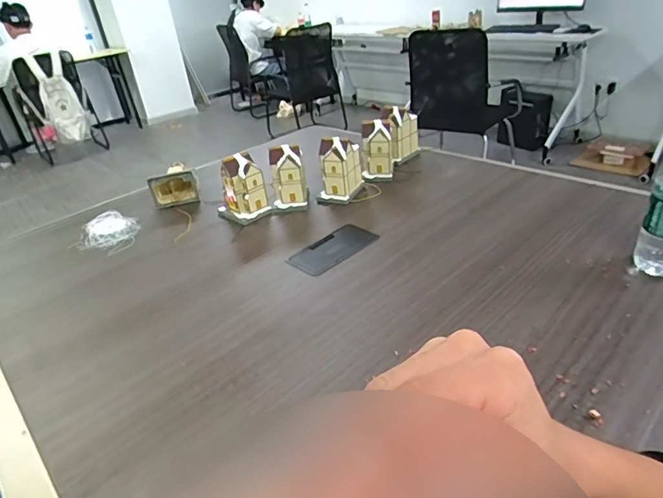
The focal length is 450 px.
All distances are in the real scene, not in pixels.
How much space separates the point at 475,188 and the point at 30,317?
2.888ft

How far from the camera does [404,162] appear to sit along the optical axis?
113.5 centimetres

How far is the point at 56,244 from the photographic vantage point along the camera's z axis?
0.936 meters

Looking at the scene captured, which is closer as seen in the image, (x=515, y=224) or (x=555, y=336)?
(x=555, y=336)

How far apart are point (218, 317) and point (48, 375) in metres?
0.229

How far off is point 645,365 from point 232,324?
1.710ft

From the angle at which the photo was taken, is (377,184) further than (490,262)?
Yes

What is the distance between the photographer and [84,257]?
34.29 inches

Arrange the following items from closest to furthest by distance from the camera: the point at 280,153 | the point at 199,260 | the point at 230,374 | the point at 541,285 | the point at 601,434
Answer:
1. the point at 601,434
2. the point at 230,374
3. the point at 541,285
4. the point at 199,260
5. the point at 280,153

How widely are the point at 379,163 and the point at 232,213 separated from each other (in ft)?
1.147

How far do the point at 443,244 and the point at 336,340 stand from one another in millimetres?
280

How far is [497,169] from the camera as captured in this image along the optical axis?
3.463 feet

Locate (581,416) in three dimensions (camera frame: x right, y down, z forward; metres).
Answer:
(0.257, 0.172, 0.463)

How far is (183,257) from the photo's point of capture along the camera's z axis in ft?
2.742

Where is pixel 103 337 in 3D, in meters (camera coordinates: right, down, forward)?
(-0.330, 0.128, 0.652)

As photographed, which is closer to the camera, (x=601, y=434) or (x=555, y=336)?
(x=601, y=434)

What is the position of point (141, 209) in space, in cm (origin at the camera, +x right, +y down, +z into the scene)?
(-43.5, -9.1, 103.2)

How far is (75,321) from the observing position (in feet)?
2.274

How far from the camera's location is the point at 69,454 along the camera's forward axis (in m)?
0.487

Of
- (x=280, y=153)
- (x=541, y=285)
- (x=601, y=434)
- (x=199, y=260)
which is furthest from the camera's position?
(x=280, y=153)

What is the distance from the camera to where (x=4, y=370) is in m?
0.612

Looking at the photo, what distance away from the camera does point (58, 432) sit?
0.514 meters

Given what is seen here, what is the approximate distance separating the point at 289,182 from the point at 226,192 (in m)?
0.130
